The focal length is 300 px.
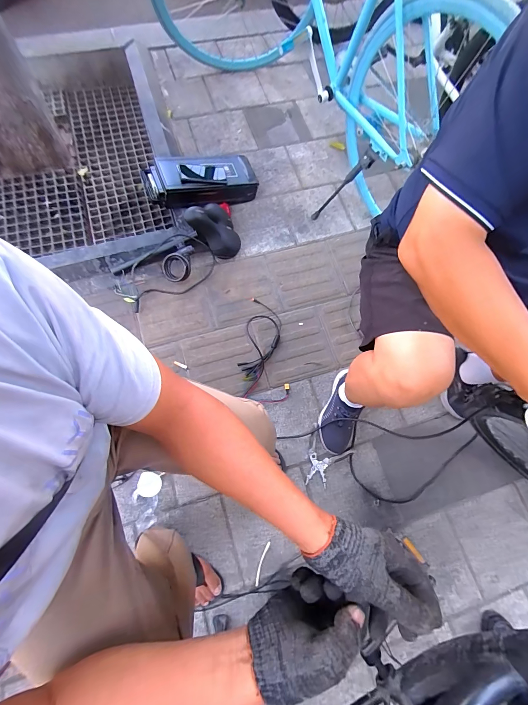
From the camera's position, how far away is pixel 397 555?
1.132 ft

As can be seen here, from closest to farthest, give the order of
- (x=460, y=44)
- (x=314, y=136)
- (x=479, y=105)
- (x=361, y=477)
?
(x=479, y=105) < (x=361, y=477) < (x=460, y=44) < (x=314, y=136)

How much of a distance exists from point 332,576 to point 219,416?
22.0 centimetres

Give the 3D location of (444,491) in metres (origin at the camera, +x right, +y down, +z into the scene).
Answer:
(0.557, 0.428, 0.918)

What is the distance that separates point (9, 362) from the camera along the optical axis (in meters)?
0.20

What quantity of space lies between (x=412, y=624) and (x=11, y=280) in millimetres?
474

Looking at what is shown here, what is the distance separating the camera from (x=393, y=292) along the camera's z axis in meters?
0.57

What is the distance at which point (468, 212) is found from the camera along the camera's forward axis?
0.34m

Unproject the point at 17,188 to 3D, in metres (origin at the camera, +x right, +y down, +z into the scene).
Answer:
(-0.953, -0.632, 1.149)

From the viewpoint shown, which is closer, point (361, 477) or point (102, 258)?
point (361, 477)

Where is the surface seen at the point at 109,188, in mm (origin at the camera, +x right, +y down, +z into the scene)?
(-617, -655, 1184)

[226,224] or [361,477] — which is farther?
[226,224]

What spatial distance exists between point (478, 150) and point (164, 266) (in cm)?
90.0

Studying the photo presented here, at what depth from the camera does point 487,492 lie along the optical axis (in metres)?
0.92

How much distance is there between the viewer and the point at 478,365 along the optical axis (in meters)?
0.86

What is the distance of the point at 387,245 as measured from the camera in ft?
2.07

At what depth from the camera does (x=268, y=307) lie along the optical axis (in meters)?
1.06

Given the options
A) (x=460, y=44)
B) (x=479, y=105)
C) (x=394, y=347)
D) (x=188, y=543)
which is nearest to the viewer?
(x=479, y=105)

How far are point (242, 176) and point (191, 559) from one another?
123.8 cm

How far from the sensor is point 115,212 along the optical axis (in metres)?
1.16

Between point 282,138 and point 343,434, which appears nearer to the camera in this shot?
point 343,434

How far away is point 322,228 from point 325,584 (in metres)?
1.12

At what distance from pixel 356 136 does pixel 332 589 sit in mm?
1356
